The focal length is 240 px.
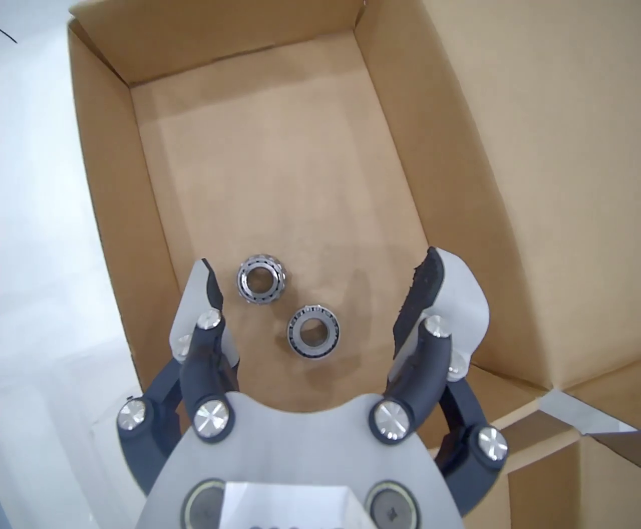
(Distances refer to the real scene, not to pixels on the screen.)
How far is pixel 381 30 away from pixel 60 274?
0.311 m

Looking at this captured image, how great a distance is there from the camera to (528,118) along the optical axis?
0.417 ft

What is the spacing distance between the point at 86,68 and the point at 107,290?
15.3 centimetres

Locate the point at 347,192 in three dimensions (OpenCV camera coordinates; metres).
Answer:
(0.028, -0.049, 0.190)

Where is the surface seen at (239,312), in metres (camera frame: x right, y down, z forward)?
(-0.055, 0.044, 0.181)

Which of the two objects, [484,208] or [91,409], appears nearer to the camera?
[484,208]

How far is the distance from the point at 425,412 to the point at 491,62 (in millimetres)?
187

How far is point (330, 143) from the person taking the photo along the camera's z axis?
0.191 meters

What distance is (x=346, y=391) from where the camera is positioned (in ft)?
0.589

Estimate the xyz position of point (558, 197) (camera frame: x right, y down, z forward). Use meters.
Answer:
(0.140, -0.032, 0.125)

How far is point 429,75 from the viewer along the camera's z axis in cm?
14.9

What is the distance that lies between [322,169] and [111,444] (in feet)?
0.895

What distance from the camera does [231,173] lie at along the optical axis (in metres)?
0.186

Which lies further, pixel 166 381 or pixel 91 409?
pixel 91 409

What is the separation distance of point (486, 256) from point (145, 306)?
209mm

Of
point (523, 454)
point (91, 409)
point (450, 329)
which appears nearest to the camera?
point (450, 329)

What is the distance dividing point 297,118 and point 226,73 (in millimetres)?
70

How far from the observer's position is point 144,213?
164 mm

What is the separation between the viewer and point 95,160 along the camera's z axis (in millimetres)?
131

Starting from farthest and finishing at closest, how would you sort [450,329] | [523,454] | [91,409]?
[91,409] → [523,454] → [450,329]

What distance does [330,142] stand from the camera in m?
0.191

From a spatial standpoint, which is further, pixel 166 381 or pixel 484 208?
pixel 484 208

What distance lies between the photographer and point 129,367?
0.177 meters
